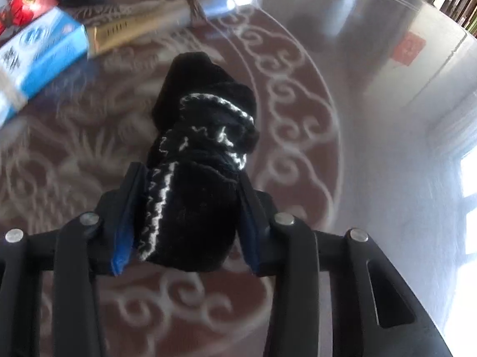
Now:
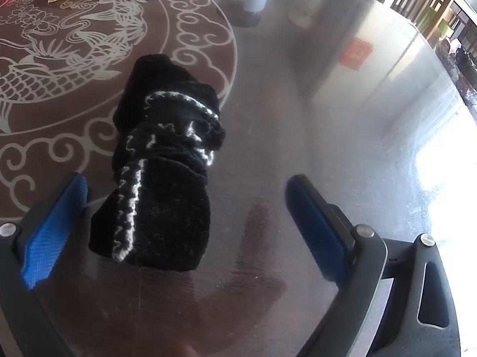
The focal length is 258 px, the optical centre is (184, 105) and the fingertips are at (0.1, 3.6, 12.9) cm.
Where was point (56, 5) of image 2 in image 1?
[100, 62]
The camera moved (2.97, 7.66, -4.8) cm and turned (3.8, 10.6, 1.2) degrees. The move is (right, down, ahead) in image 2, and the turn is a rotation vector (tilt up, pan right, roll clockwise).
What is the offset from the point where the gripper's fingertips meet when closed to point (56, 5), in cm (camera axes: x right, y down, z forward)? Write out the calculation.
Same point in image 1: (100, 62)
Lens distortion: too large to triangulate
Depth ~ 20.9 cm
Right of the camera ~ -12.1 cm
Down from the camera ~ -9.4 cm
From the fingertips = (right, down, depth) - fingertips = (-12.1, -9.4, 20.9) - (0.1, 3.6, 12.9) = (-12.2, -13.0, 8.0) cm
Would the fingertips close on that exact spot? no
